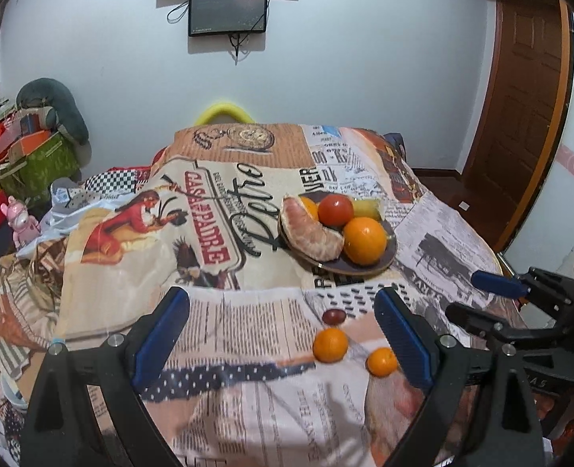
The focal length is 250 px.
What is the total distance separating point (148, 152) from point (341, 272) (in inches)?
55.94

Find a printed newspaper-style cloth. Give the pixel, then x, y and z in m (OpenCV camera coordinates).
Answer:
(211,220), at (-0.124, -0.021, 0.387)

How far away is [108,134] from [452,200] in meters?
2.515

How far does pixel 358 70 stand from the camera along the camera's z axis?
47.36 inches

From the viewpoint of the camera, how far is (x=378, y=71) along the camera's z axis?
1.217 meters

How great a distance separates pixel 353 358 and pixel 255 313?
0.407ft

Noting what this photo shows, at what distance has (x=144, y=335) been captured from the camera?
0.236 ft

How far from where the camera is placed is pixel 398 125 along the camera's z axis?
1.515 metres

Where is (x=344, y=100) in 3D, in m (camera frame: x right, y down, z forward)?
(0.360, -0.817, 1.331)

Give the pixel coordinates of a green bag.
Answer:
[35,164]

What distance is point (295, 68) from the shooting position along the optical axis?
114.7 cm

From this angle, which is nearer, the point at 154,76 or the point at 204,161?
the point at 204,161

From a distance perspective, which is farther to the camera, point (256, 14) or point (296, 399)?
point (256, 14)

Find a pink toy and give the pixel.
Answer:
(22,220)

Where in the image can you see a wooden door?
(521, 104)

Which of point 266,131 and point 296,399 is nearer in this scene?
point 296,399

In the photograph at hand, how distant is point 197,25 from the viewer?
0.807m

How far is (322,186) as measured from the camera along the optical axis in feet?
1.657

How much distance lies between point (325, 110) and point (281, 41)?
0.515m

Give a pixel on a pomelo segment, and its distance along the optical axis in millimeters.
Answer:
[310,234], 316 millimeters

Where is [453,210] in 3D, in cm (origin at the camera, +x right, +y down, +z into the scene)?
(39.7, -5.0, 48.5)

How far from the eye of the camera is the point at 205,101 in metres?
1.164

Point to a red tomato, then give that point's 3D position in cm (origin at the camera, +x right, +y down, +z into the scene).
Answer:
[336, 211], at (6.6, -3.0, 32.4)
